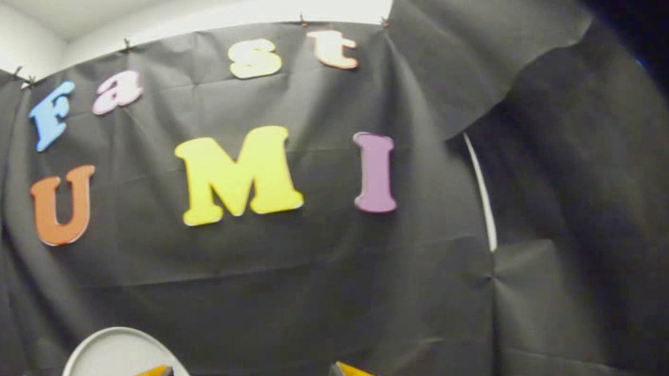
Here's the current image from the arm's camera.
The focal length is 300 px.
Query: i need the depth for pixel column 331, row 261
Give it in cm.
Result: 97.0 cm
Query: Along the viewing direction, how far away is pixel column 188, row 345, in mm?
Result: 823 mm
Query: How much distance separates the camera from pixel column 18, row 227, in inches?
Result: 28.7 in
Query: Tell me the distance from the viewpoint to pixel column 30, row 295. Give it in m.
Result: 0.682 m
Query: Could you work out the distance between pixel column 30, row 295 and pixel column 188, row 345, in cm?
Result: 77.0 cm
